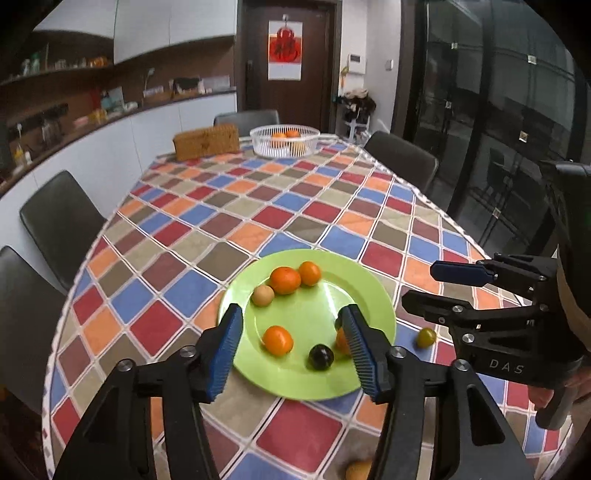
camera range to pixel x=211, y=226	43.5 centimetres
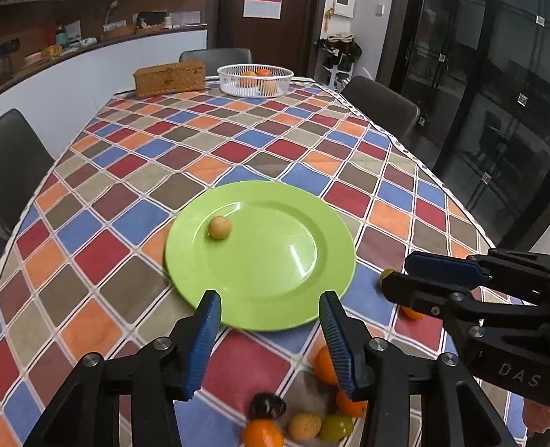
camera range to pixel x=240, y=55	105.8 centimetres
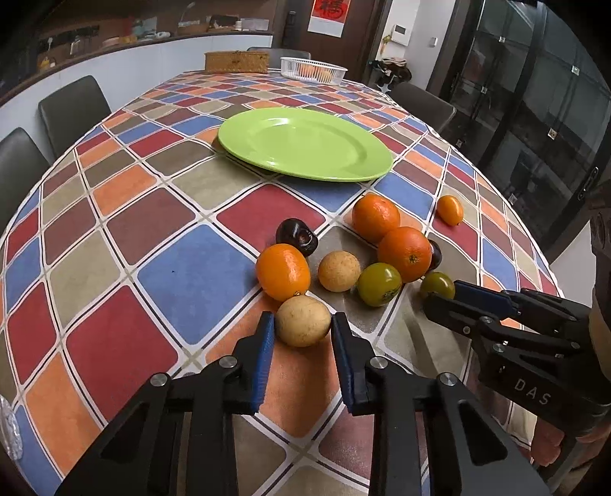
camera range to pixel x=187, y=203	18.3 centimetres
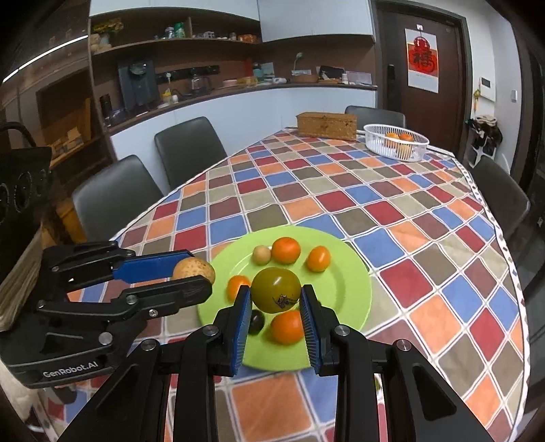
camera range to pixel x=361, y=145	71.9 centimetres
